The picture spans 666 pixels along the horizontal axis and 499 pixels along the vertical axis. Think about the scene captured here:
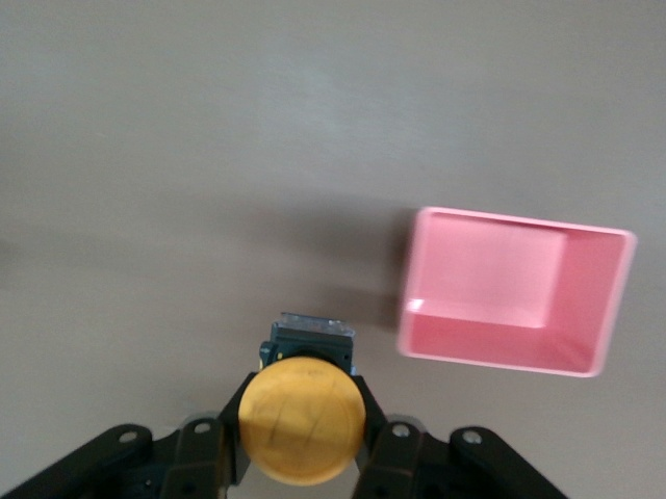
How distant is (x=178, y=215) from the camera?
34.5cm

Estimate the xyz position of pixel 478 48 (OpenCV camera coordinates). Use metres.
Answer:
(0.111, -0.158, 0.312)

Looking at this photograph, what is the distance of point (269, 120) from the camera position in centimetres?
32.7

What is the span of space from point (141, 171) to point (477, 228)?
287 millimetres

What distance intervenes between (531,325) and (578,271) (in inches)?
2.54

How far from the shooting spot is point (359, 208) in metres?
0.34

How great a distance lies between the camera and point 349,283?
35.3 cm

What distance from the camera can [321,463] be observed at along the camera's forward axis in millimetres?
118

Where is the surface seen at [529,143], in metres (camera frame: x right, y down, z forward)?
(0.157, -0.087, 0.325)

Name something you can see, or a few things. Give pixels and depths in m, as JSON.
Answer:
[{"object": "yellow button", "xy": [303, 419], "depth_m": 0.118}]

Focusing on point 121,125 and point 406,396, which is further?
point 406,396

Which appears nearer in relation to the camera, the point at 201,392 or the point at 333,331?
the point at 333,331

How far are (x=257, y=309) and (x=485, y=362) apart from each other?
0.635 feet

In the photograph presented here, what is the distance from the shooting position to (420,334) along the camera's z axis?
12.61 inches

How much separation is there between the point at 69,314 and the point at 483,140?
1.298ft

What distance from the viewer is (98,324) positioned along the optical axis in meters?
0.37

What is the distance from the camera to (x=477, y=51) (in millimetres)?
312
